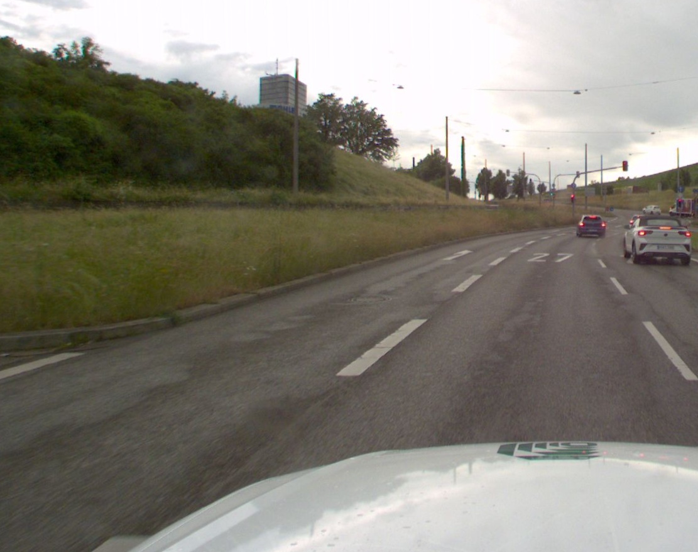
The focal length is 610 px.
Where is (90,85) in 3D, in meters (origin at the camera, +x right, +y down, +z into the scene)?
(-15.13, -11.95, 43.76)

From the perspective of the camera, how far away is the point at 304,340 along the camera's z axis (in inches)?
318

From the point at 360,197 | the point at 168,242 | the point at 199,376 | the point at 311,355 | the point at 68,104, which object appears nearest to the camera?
the point at 199,376

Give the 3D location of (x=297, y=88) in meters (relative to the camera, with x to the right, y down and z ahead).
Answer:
(-3.50, -14.19, 48.79)

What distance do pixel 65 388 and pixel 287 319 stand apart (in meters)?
3.48

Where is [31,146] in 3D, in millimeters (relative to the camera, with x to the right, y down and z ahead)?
(-13012, -5772, 31664)

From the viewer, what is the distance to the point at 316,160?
177ft

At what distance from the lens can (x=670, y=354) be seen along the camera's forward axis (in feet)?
19.7

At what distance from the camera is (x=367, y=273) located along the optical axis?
15827mm

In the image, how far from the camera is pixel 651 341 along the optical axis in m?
6.73

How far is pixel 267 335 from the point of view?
8545 millimetres

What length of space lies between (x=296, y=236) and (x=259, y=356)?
789 centimetres

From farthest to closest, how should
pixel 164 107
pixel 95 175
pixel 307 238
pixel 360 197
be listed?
1. pixel 360 197
2. pixel 164 107
3. pixel 95 175
4. pixel 307 238

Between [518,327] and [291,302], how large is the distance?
4563 millimetres

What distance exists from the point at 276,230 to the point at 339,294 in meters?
4.48

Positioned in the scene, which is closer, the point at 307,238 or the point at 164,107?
the point at 307,238

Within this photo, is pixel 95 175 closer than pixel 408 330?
No

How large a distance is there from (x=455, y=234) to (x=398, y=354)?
23.7 metres

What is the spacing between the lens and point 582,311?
29.5 ft

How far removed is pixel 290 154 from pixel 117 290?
43310mm

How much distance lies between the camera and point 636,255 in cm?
1696

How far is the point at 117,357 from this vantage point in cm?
783

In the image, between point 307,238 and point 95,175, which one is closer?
point 307,238
